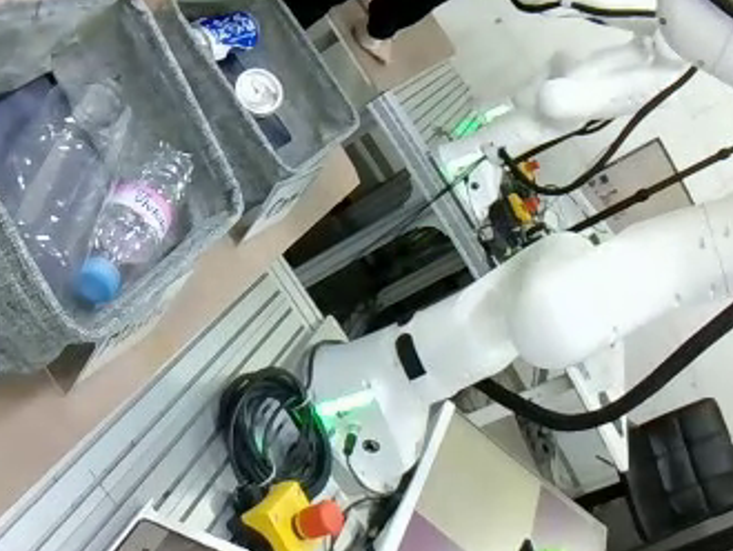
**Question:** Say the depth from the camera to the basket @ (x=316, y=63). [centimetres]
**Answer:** About 101.1 centimeters

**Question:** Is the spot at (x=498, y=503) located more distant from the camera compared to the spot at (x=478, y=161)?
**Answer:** No

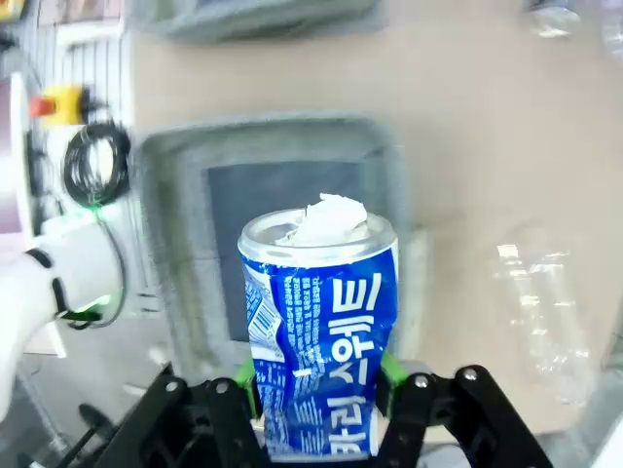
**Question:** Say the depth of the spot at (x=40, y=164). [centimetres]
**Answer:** About 53.0 centimeters

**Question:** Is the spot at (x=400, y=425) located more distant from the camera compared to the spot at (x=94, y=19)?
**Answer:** No

